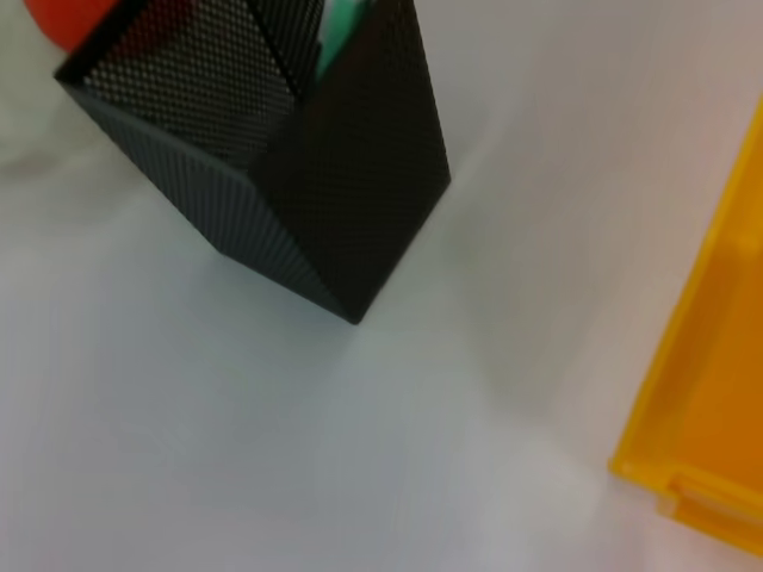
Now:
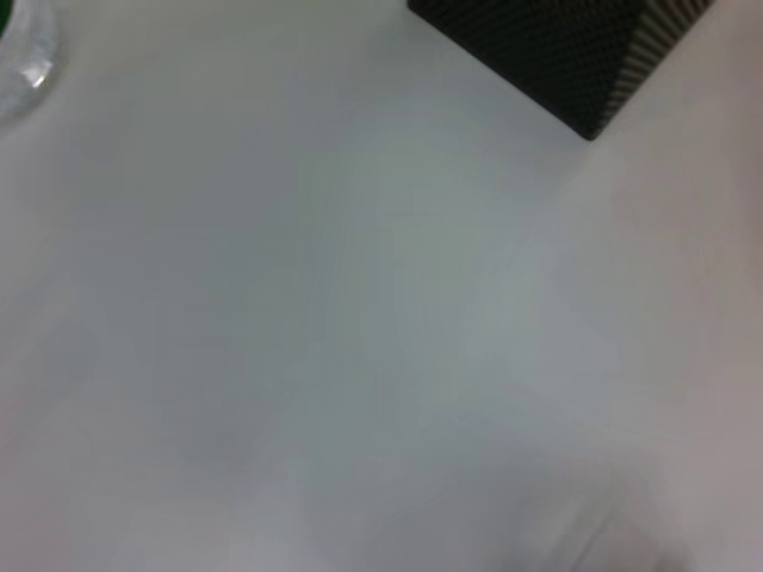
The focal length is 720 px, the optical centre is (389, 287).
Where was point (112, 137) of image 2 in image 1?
[0, 388]
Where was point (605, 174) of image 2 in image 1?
[368, 352]
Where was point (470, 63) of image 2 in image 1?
[263, 286]
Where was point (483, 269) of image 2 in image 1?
[285, 443]
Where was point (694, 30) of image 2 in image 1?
[419, 237]
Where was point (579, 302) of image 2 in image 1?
[359, 455]
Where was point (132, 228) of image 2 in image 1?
[15, 457]
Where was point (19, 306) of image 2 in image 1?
out of view
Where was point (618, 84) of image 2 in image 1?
[339, 291]
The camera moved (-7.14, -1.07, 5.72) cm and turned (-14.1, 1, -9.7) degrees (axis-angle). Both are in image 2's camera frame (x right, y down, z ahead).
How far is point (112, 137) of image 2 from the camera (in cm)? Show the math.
In image 1: (0, 388)
Lens distortion: small
Without the rotation = (0, 388) rotated by (14.1, -1, 9.7) degrees = (-16, 141)
Parallax in x = -16 − 112 = -128 px
Pixels from centre = -16 − 389 = -405 px
Depth = (focal length × move right − pixels from centre × move ahead) / parallax = (720 × (-7.14) − (-405) × 5.72) / (-128) = (-5140.8 − (-2316.6)) / (-128) = -2824.2 / (-128) = 22.1 cm
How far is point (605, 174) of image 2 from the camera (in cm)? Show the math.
In image 1: (368, 352)
Lens distortion: small
Without the rotation = (368, 352) rotated by (14.1, -1, 9.7) degrees = (360, 169)
Parallax in x = 360 − 605 = -245 px
Pixels from centre = 360 − 389 = -29 px
Depth = (focal length × move right − pixels from centre × move ahead) / parallax = (720 × (-7.14) − (-29) × 5.72) / (-245) = (-5140.8 − (-165.88)) / (-245) = -4974.92 / (-245) = 20.3 cm
